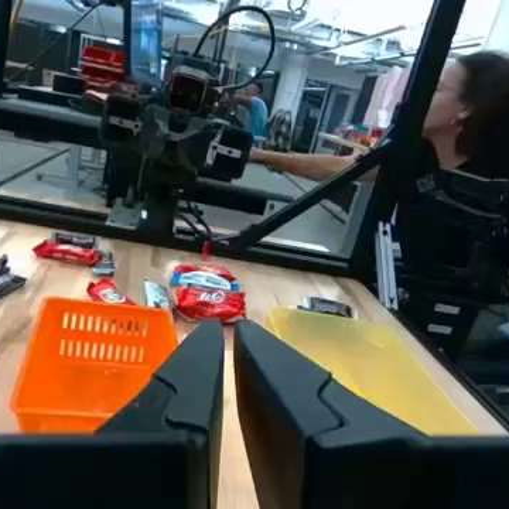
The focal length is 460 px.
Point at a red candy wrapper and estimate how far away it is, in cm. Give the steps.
Location: (50, 249)
Opposite edges: (36, 247), (99, 258)
Size in pixels = sqrt((99 - 36)**2 + (258 - 247)**2) = 64 px
Real size ~ 8.8 cm
Distance from the camera = focal length * real size / size in pixels = 460 * 8.8 / 64 = 63.3 cm
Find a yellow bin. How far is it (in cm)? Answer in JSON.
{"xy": [355, 347], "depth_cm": 46.8}
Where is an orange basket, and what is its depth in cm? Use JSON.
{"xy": [101, 347], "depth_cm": 41.4}
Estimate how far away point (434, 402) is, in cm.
36.0
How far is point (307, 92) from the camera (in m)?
4.10
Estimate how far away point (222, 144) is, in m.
0.58
